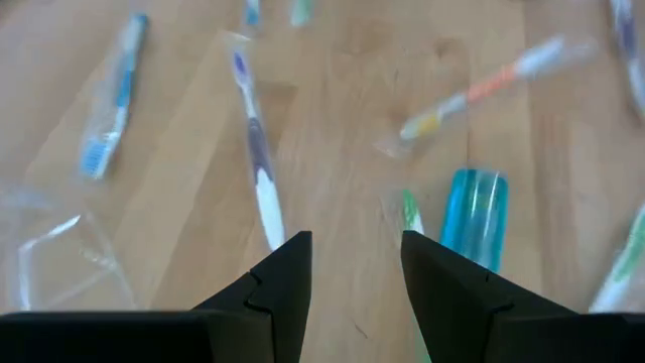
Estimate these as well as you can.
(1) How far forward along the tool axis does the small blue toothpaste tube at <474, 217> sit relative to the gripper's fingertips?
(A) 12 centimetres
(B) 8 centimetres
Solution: (B) 8 centimetres
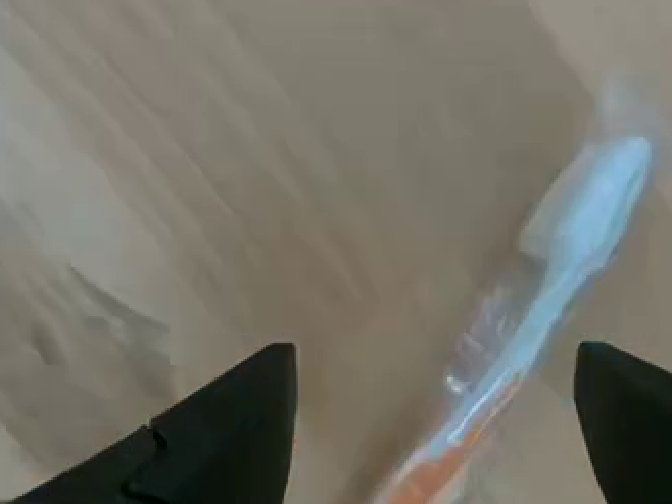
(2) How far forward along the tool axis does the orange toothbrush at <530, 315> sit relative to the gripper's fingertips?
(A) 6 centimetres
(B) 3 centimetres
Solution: (B) 3 centimetres
